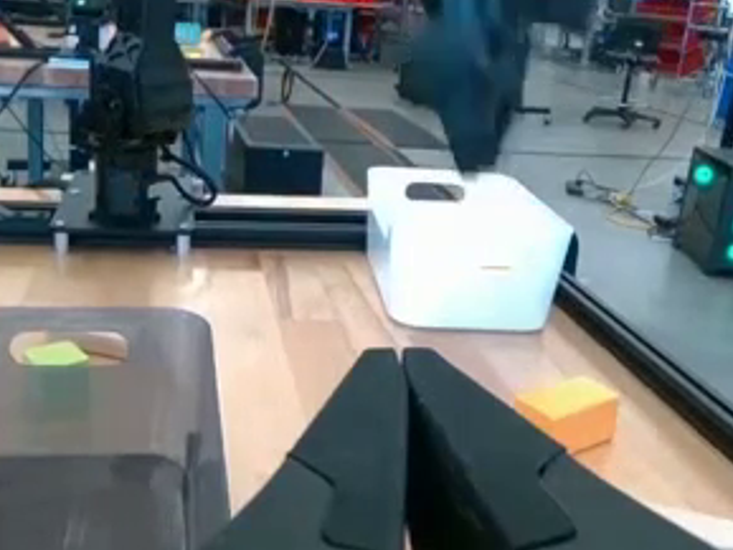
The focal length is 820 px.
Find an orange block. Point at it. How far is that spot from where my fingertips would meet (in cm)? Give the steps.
Where the fingertips would meet: pixel (405, 395), depth ≈ 10.9 cm
Orange block: pixel (571, 409), depth ≈ 47.5 cm
Ahead = object depth − fingertip depth = 47.5 − 10.9 = 36.6 cm
Right of the fingertips ≈ 13.2 cm
Down from the fingertips ≈ 7.0 cm
Distance = √(ahead² + right² + down²) = √(36.6² + 13.2² + 7.0²) = 39.5 cm
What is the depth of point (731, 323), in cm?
293.8
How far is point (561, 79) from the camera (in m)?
4.933
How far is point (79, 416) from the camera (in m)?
0.436
